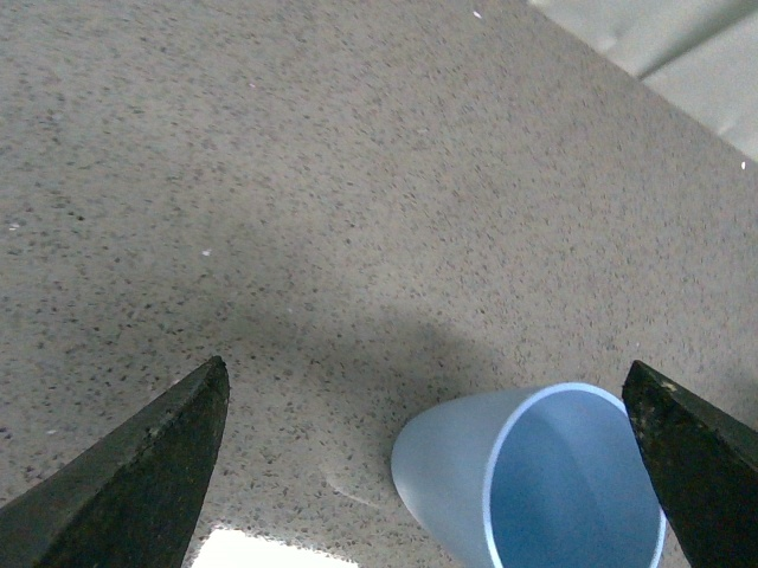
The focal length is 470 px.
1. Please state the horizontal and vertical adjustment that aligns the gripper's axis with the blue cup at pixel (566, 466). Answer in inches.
Shift 2.9in right and 3.9in down.
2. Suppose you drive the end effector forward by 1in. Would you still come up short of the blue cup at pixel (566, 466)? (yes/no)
Yes
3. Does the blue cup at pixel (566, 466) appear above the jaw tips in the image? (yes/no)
No.
